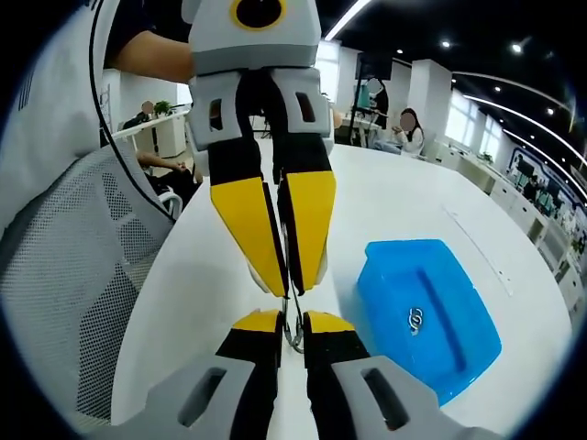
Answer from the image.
What's the range from the camera to pixel (326, 219)?

About 3.0 in

Which one is more distant from the lens: pixel (199, 221) or pixel (435, 340)?

Pixel (199, 221)

If you measured from the camera, would pixel (241, 139) or pixel (446, 136) be closer?

Pixel (241, 139)

What's the depth to pixel (319, 202)?

About 3.0 in

If I'm looking through this camera, how far away is pixel (235, 123)?

About 3.1 in

What distance is there between pixel (235, 123) and pixel (319, 202)?

About 2.1 in

